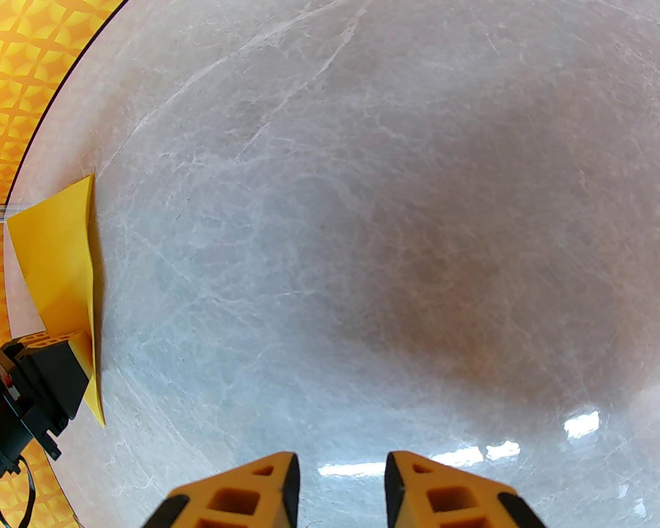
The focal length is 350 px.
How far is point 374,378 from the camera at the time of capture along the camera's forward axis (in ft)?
0.41

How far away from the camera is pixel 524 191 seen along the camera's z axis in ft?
0.32

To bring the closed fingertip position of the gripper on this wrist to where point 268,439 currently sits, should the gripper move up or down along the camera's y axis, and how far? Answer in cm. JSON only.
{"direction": "down", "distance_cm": 2.4}

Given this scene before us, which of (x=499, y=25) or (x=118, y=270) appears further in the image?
(x=118, y=270)

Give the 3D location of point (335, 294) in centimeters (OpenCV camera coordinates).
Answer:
(0.0, 0.4, 12.9)

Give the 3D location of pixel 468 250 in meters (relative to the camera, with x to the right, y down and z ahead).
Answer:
(0.044, -0.011, 0.107)

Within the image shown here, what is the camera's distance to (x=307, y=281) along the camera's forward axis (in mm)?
133

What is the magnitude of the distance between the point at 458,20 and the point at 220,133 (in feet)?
0.40

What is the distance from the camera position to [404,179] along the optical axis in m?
0.12

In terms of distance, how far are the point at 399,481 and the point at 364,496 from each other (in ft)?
0.24

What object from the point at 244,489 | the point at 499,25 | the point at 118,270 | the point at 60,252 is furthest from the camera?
the point at 60,252

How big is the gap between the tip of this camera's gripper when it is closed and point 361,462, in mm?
47

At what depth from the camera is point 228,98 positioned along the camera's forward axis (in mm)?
146

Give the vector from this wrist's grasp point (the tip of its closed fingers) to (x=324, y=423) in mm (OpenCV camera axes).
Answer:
(-7, 9, 45)

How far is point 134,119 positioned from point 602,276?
270 millimetres

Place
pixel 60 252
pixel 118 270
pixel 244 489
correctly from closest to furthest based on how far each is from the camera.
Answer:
pixel 244 489
pixel 118 270
pixel 60 252

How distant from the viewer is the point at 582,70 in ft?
0.26

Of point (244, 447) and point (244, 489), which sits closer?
point (244, 489)

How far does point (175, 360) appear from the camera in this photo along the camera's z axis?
0.17 metres

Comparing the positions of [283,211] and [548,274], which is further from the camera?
[283,211]

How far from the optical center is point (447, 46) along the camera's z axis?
0.10 m

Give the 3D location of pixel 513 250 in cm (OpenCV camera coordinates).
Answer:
(5.8, -1.1, 10.1)

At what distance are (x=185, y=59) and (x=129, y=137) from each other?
6.7cm

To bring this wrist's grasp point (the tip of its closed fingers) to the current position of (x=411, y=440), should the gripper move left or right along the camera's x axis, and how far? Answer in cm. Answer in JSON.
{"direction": "right", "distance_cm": 2.7}

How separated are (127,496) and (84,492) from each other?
0.681 feet

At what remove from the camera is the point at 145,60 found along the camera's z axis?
0.594 feet

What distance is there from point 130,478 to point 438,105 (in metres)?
0.34
